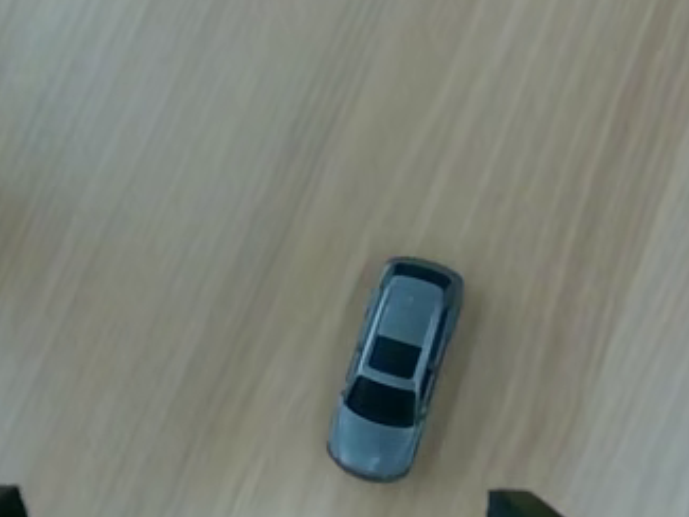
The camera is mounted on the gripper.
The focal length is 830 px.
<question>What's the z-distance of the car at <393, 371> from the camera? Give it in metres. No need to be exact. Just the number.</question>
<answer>0.24</answer>
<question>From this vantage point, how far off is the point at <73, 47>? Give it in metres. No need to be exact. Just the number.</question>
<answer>0.29</answer>
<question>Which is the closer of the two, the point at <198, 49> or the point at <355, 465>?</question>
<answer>point at <355, 465></answer>
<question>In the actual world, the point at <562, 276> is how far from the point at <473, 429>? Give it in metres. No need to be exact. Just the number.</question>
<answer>0.06</answer>
